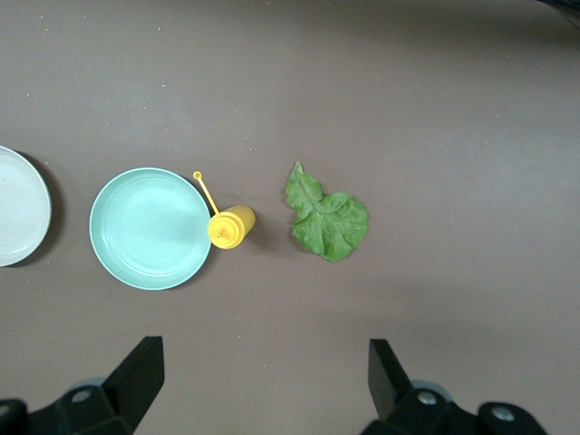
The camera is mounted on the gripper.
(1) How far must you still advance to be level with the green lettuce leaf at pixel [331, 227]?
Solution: 410 mm.
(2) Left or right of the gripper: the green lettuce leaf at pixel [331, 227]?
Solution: Right.
